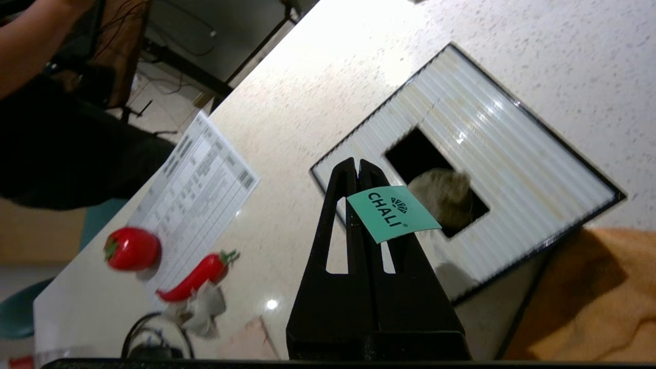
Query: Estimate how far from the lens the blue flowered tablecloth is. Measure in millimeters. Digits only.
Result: not in frame
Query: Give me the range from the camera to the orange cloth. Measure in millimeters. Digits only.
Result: 257
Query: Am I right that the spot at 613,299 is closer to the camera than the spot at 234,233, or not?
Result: yes
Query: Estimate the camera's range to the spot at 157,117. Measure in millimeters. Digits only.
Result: 2082
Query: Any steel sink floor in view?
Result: no
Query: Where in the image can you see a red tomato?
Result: 132,249
